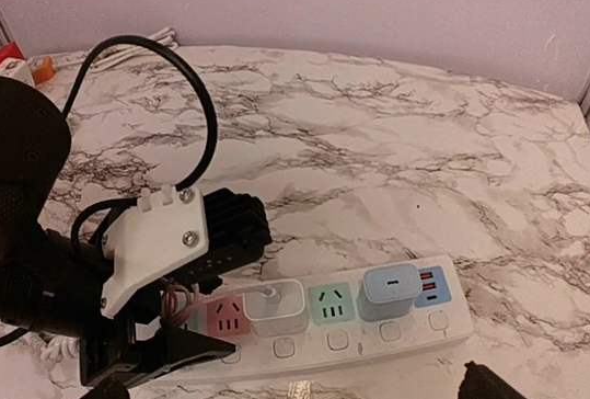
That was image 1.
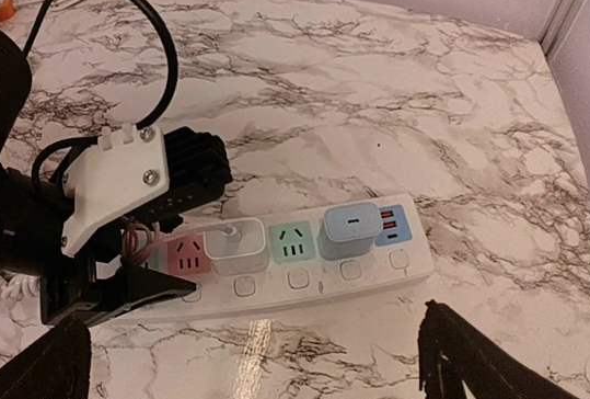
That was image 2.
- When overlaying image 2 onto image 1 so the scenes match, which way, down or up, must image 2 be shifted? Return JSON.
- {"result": "down"}
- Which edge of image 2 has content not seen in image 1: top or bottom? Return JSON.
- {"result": "bottom"}
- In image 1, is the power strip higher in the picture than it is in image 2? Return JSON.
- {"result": "no"}
